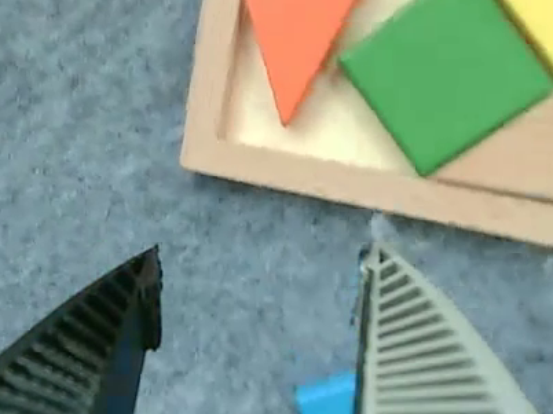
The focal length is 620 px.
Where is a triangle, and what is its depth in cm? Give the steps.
Pixel: (545, 156)
Endpoints: (534, 196), (552, 95)
Size in pixels = sqrt((552 - 534)**2 + (196 - 95)**2) = 103 px
Real size ~ 2.3 cm
Depth = focal length * real size / size in pixels = 620 * 2.3 / 103 = 13.8 cm
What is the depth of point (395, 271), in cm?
11.2
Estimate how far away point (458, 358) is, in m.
0.090
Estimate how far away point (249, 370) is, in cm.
17.5
